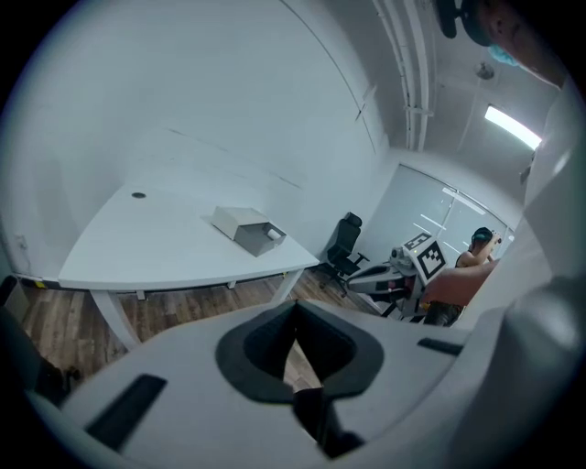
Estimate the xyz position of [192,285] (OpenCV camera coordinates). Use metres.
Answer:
(-0.229, 0.120, 0.264)

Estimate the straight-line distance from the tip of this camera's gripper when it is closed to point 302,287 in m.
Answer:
1.725

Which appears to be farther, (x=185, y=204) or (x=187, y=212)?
(x=185, y=204)

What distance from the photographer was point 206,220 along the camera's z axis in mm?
526

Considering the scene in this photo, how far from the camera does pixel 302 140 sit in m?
0.910

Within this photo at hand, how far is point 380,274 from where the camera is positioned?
24.4 cm

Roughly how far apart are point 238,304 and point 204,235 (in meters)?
0.868

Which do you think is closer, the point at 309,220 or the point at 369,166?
the point at 309,220

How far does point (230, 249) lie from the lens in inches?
17.29

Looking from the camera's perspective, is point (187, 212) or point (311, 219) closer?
point (187, 212)

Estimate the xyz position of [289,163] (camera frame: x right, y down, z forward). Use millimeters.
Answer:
(-23, -516, 959)

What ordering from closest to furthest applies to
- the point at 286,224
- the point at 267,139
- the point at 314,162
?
the point at 267,139, the point at 314,162, the point at 286,224

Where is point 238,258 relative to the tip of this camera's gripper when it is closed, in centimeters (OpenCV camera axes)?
(-18.1, 2.8, 30.8)

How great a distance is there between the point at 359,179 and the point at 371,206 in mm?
669

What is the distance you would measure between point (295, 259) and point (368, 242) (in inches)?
78.62

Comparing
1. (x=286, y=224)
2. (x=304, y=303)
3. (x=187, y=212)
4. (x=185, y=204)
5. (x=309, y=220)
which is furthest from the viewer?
(x=309, y=220)

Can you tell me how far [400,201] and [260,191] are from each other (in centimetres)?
215.4

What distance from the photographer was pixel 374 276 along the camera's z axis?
240mm

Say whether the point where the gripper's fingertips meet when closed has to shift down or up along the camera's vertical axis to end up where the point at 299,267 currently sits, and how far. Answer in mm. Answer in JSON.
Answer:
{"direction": "down", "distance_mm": 97}

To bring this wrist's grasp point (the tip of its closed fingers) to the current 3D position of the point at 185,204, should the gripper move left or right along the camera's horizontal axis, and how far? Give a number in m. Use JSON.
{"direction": "left", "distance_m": 0.508}

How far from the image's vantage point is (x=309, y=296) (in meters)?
1.596

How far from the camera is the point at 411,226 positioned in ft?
5.645

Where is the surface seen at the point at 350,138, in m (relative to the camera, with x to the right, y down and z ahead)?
(0.591, -0.975, 1.204)

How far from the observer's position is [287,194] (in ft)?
3.654

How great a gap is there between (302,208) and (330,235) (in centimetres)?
94.8

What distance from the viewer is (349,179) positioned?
158.0cm

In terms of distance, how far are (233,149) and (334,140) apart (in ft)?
2.990
